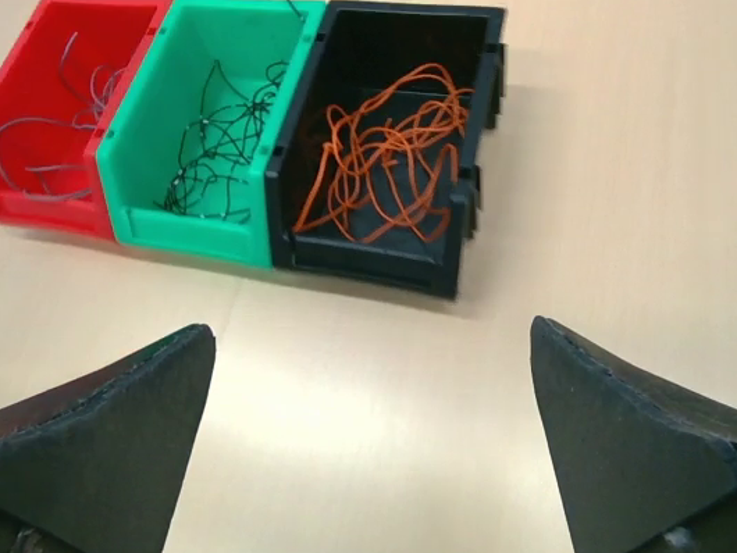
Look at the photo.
<question>Estimate how far from the lens the black bin at (359, 261) is.
[A] 33.3 centimetres [B] 62.5 centimetres [C] 117.4 centimetres [D] 17.7 centimetres</question>
<answer>A</answer>
<question>What distance separates the spot at (459, 232) from the camera?
[A] 21.1 centimetres [B] 29.8 centimetres</question>
<answer>B</answer>
<question>Does the spot at (638, 546) appear closer to the camera than the spot at (577, 361) in this picture?
[A] Yes [B] No</question>
<answer>A</answer>
<question>Please determine how far apart the spot at (66, 157) and the spot at (638, 546) are.
[A] 49.0 centimetres [B] 26.9 centimetres</question>
<answer>A</answer>
<question>What's the depth to the spot at (143, 364)?
[A] 11.2 centimetres [B] 27.7 centimetres [C] 43.6 centimetres [D] 17.6 centimetres</question>
<answer>A</answer>
<question>Compare the spot at (638, 129) with the spot at (66, 157): which one is closer to the camera?
[A] the spot at (638, 129) [B] the spot at (66, 157)</question>
<answer>A</answer>
